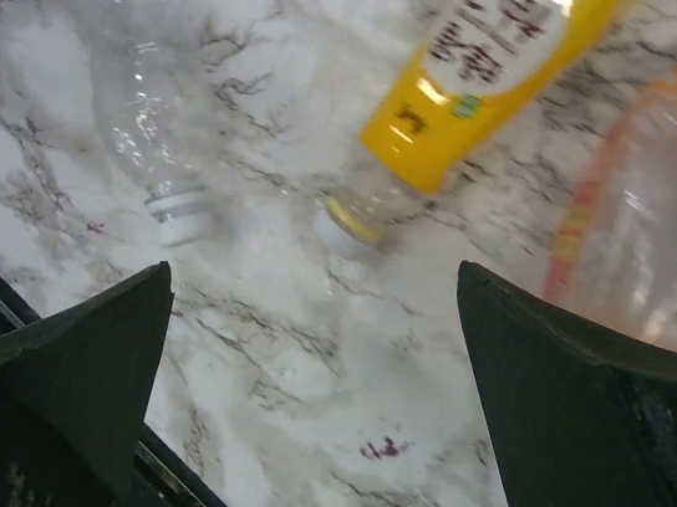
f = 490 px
Q: Going to the bottle at (539,4) after the cap at (334,236), would the gripper head right or left?
A: Right.
Q: With scissors working up from the picture's bottom, which of the cap at (334,236) or the bottle at (539,4) do they reach first?
A: The cap.
Q: Taking x as the pixel column, increasing rightward, which object would argmin over x return: the cap at (334,236) or the bottle at (539,4)?
A: The cap.
